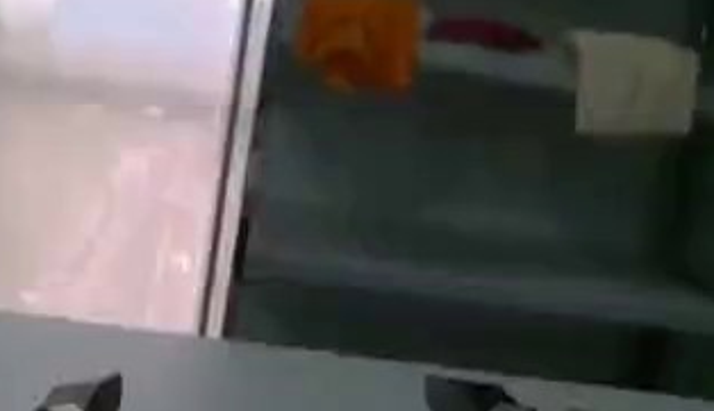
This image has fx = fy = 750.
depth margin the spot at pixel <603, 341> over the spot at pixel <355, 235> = 0.34 m.
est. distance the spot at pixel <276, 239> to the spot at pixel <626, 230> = 0.85 m.
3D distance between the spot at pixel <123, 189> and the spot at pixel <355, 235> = 0.63 m.
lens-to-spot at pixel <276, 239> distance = 1.27 m.
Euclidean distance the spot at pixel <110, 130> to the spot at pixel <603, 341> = 1.20 m.
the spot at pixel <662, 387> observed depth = 1.71 m.
